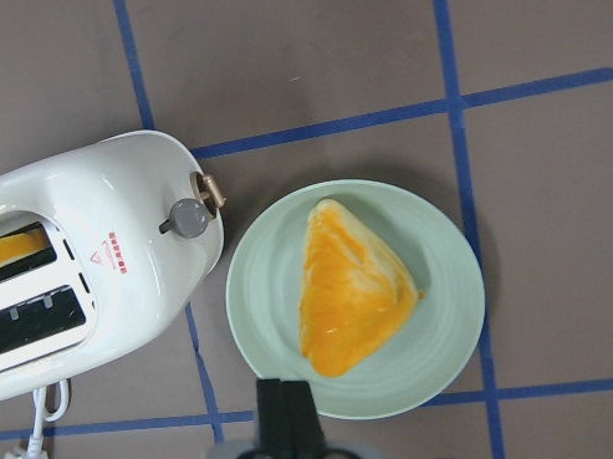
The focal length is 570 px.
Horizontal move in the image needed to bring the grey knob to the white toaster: left.
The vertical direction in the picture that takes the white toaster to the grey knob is up.
